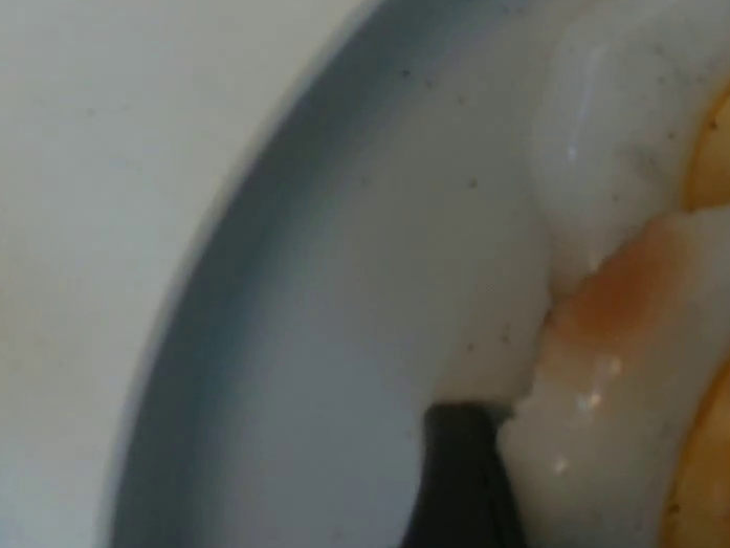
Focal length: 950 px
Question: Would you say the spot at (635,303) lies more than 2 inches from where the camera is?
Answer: Yes.

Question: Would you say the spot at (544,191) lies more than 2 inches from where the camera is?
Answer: Yes.

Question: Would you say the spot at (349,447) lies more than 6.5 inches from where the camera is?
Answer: No.

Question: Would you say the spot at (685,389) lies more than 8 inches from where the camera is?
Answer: No.

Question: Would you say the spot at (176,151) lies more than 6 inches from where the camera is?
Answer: No.

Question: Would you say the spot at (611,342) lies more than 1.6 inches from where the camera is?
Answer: Yes.

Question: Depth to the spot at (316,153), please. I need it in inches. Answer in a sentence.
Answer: The camera sees the spot at (316,153) at a depth of 4.7 inches.

